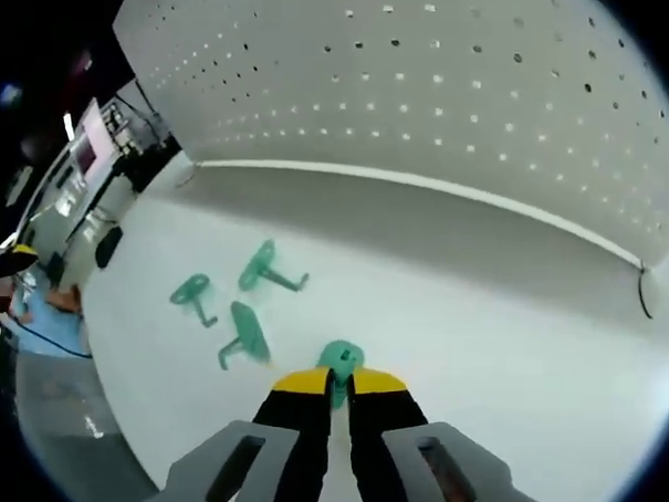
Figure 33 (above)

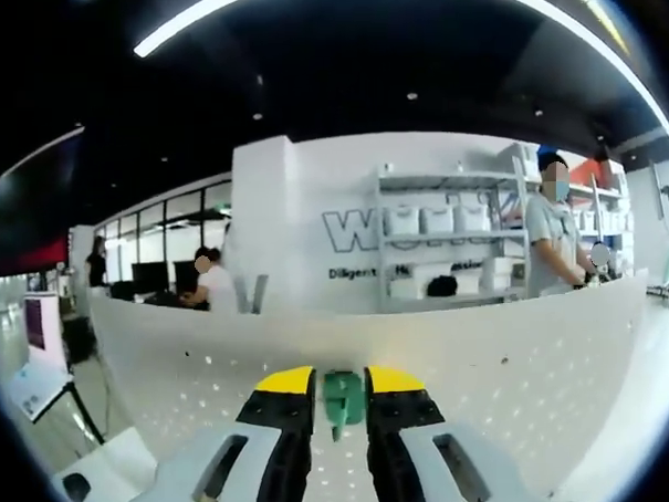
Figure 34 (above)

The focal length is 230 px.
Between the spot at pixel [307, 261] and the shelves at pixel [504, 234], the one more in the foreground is the shelves at pixel [504, 234].
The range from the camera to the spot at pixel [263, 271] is 2490 millimeters.
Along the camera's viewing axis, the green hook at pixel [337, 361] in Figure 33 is 124 millimeters out.
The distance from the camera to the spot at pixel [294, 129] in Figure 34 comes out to 2448 millimeters.
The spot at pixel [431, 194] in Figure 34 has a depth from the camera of 2417 millimeters.
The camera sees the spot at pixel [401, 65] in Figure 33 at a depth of 114 millimeters.
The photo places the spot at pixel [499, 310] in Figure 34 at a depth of 109 millimeters.
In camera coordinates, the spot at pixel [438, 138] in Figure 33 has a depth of 150 millimeters.
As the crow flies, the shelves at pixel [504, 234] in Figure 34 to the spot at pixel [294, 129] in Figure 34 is 2504 millimeters.
